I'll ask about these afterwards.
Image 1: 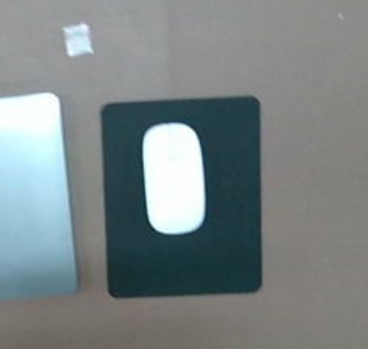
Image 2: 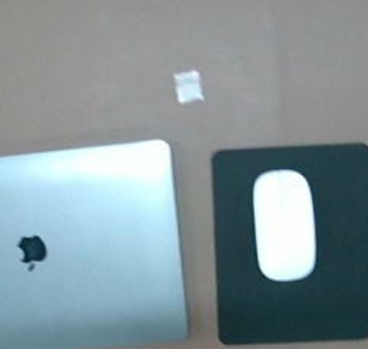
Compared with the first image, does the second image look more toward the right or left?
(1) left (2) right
1
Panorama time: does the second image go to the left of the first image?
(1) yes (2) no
1
